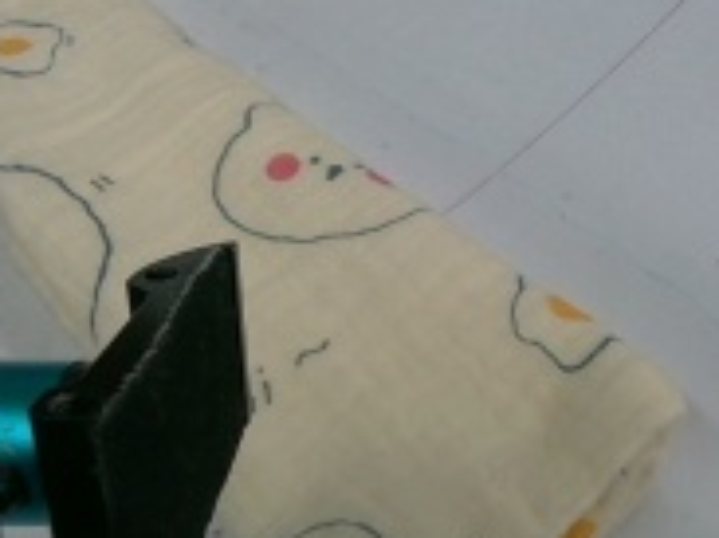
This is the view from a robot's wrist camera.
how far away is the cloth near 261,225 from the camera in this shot 7.2 inches
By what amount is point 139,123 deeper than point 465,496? 2.8 inches
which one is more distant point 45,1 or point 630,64 point 45,1
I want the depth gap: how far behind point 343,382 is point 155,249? 1.1 inches
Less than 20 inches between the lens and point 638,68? yes
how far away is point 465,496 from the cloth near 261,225 3.0 inches
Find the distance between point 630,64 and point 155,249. 4.8 inches
